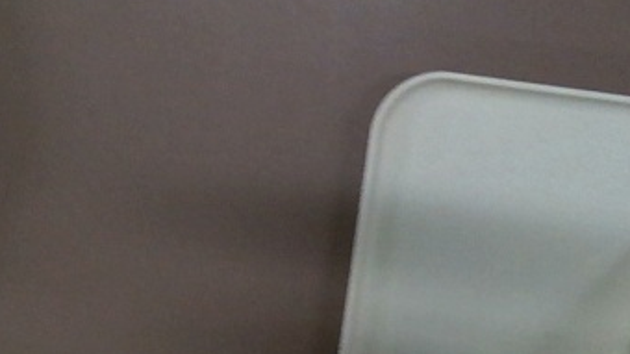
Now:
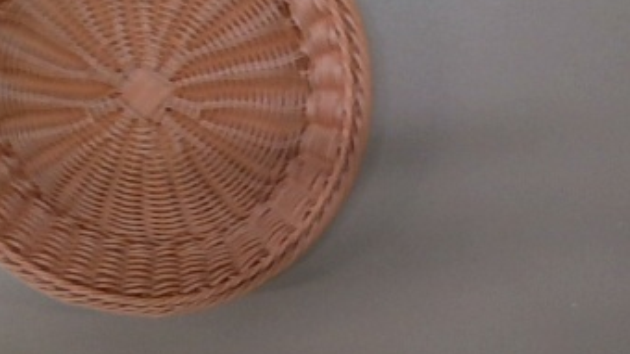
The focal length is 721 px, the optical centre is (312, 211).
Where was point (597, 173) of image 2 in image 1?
[202, 308]
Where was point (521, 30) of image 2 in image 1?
[132, 97]
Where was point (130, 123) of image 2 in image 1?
out of view
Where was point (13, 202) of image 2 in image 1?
out of view
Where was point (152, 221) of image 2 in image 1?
out of view
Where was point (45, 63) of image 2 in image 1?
out of view
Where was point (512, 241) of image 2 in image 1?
out of view
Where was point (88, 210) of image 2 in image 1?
out of view
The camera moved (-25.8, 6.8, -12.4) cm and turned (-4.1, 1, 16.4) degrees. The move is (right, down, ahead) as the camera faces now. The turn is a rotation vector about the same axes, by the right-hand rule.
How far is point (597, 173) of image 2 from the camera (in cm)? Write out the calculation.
Same point in image 1: (202, 308)
Lens distortion: small
Corrected for the turn = (202, 308) rotated by (4.1, -1, -16.4) degrees = (215, 285)
Shift in x = 215 − 597 = -382 px
Pixels from centre = 215 − 312 = -97 px
Depth = (focal length × move right − pixels from centre × move ahead) / shift = (721 × (-25.8) − (-97) × (-12.4)) / (-382) = (-18601.8 − 1202.8) / (-382) = -19804.6 / (-382) = 51.8 cm
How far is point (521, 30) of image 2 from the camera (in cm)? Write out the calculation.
Same point in image 1: (132, 97)
Lens distortion: small
Corrected for the turn = (132, 97) rotated by (4.1, -1, -16.4) degrees = (84, 102)
Shift in x = 84 − 521 = -437 px
Pixels from centre = 84 − 312 = -228 px
Depth = (focal length × move right − pixels from centre × move ahead) / shift = (721 × (-25.8) − (-228) × (-12.4)) / (-437) = (-18601.8 − 2827.2) / (-437) = -21429 / (-437) = 49.0 cm
